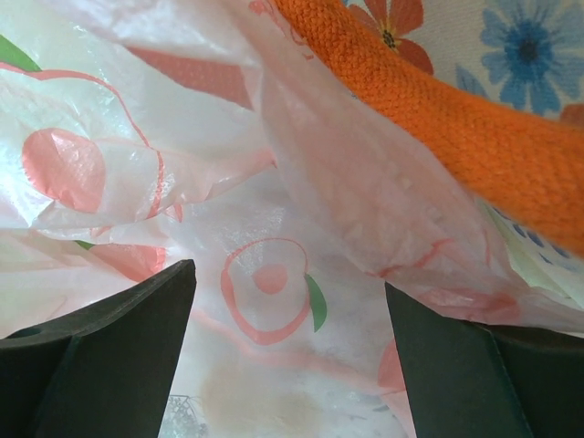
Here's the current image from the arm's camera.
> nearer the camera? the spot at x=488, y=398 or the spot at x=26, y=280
the spot at x=488, y=398
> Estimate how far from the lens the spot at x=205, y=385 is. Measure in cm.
approx. 22.7 centimetres
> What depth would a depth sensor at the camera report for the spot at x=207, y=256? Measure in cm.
approx. 21.5 centimetres
